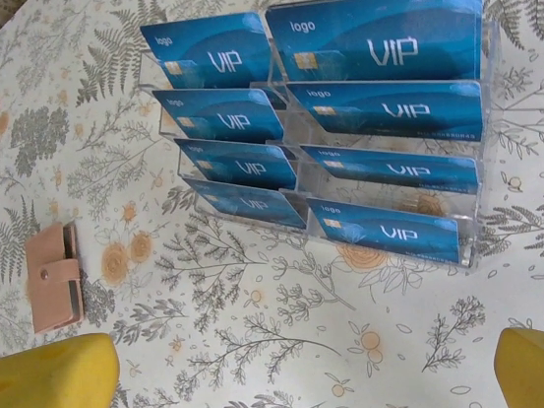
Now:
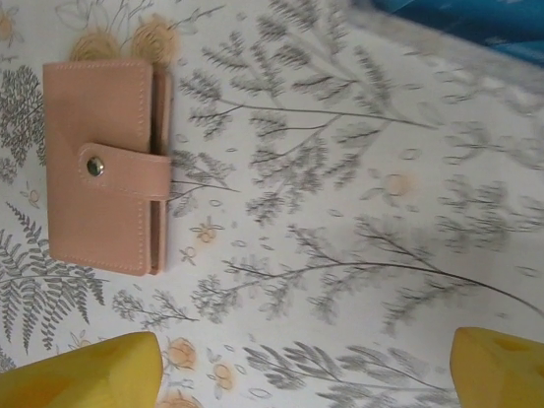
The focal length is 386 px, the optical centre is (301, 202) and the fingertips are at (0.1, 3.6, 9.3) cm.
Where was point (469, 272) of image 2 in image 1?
[297, 335]
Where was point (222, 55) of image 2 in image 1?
[172, 245]
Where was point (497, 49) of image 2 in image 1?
[276, 223]
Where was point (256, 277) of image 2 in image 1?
[204, 365]
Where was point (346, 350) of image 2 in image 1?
[254, 399]
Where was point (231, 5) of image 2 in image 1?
[173, 220]
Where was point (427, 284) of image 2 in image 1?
[281, 347]
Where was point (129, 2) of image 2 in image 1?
[128, 226]
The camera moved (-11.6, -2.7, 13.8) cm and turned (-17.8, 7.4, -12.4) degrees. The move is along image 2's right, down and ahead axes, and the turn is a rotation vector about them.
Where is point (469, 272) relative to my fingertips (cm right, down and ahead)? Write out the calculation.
Match in image 1: (297, 335)
Lens distortion: small
With the camera's turn undone = (297, 335) rotated by (17.8, -7.4, 12.4) degrees = (234, 203)
Shift in x = 234 - 469 = -235 px
Pixels from centre = 234 - 301 = -67 px
Depth = (focal length * move right - pixels from centre * move ahead) / shift = (386 * (-11.6) - (-67) * 13.8) / (-235) = (-4477.6 - (-924.6)) / (-235) = -3553 / (-235) = 15.1 cm
Right of the camera = (x - centre x) * depth / focal length = (469 - 301) * 15.1 / 386 = 6.6 cm
Down from the camera = (y - centre y) * depth / focal length = (272 - 202) * 15.1 / 386 = 2.7 cm
Offset = (right, down, depth) - fingertips = (6.6, 2.7, 15.1) - (0.1, 3.6, 9.3) = (6.5, -0.9, 5.8) cm
Between the fingers? no
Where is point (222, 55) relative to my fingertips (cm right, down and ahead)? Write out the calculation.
Match in image 1: (172, 245)
Lens distortion: small
With the camera's turn undone = (172, 245) rotated by (17.8, -7.4, 12.4) degrees = (116, 86)
Shift in x = 116 - 222 = -106 px
Pixels from centre = 116 - 301 = -185 px
Depth = (focal length * move right - pixels from centre * move ahead) / shift = (386 * (-11.6) - (-185) * 13.8) / (-106) = (-4477.6 - (-2553)) / (-106) = -1924.6 / (-106) = 18.2 cm
Right of the camera = (x - centre x) * depth / focal length = (222 - 301) * 18.2 / 386 = -3.7 cm
Down from the camera = (y - centre y) * depth / focal length = (55 - 202) * 18.2 / 386 = -6.9 cm
Offset = (right, down, depth) - fingertips = (-3.7, -6.9, 18.2) - (0.1, 3.6, 9.3) = (-3.8, -10.5, 8.9) cm
Between the fingers? no
